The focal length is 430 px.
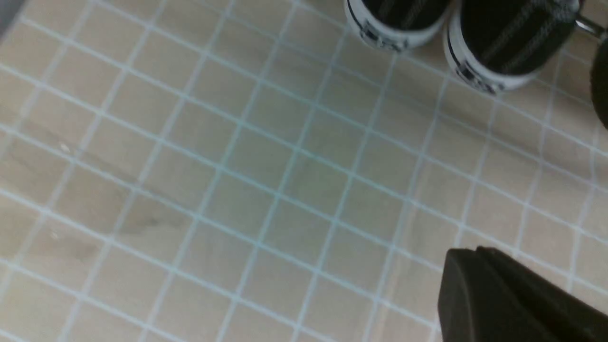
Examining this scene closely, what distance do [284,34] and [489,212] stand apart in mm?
226

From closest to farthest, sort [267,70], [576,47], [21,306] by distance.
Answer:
[21,306], [267,70], [576,47]

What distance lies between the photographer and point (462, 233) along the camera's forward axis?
1.131 ft

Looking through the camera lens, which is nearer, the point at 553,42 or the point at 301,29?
the point at 553,42

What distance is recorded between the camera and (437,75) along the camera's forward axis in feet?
1.243

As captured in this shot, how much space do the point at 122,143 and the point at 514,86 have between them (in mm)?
281

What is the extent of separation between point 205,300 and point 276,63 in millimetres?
197

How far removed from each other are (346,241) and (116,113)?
0.202 metres

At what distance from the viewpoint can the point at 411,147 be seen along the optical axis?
35.7 centimetres

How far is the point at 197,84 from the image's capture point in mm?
345

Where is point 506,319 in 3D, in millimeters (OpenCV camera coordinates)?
(40, 29, 86)

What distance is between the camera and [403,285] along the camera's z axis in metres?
0.328

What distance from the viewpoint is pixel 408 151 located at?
0.356 meters

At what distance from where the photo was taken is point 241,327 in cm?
30.5

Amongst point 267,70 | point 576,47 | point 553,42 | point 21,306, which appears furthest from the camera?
point 576,47

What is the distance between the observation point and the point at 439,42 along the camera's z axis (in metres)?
0.387

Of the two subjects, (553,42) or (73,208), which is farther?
(73,208)

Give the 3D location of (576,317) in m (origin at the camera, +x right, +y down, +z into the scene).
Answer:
(0.056, 0.029, 0.088)

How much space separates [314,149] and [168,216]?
0.405 feet

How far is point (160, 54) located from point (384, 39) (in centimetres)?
17.7

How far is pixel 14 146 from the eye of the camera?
0.313m

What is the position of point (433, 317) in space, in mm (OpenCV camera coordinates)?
(96, 106, 325)

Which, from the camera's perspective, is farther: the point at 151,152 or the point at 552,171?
the point at 552,171
